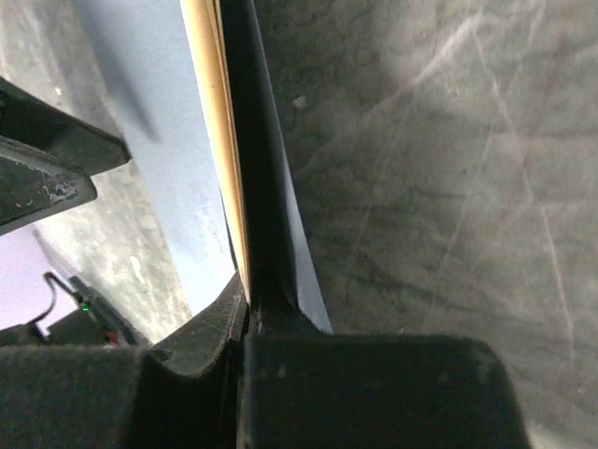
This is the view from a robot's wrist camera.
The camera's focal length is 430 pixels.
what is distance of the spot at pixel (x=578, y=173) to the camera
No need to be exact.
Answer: ~3 in
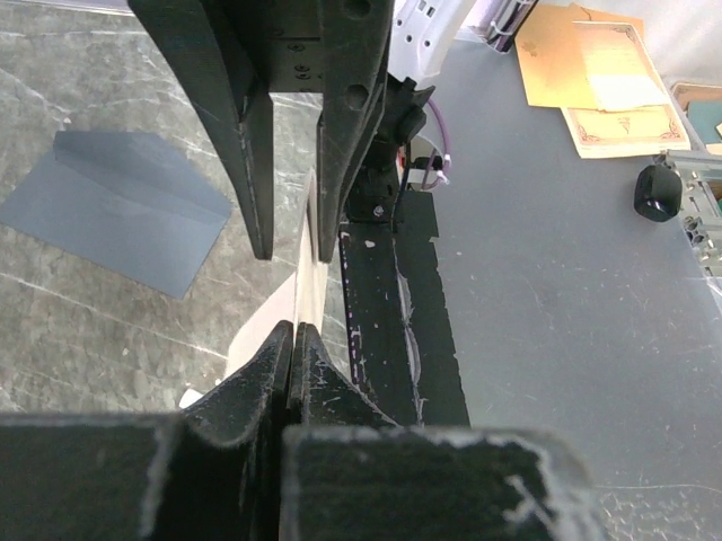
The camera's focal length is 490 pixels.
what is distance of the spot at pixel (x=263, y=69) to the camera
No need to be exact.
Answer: ~8 in
